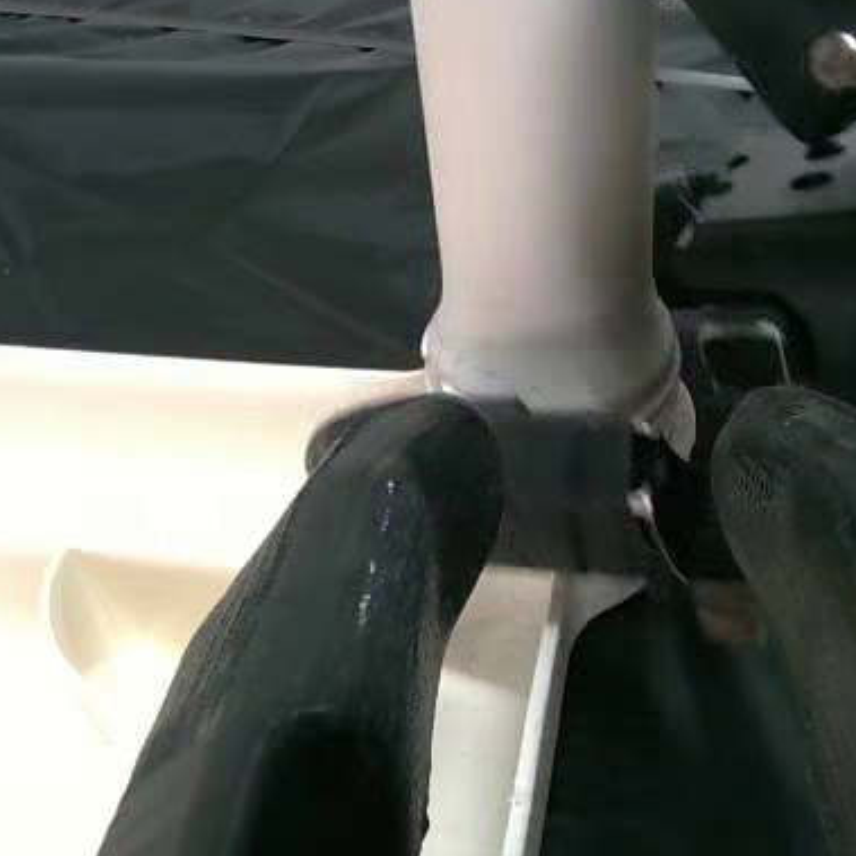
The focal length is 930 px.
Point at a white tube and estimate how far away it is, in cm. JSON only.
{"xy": [531, 1], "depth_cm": 12.2}
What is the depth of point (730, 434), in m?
0.10
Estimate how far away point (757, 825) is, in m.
0.16
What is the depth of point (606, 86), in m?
0.13
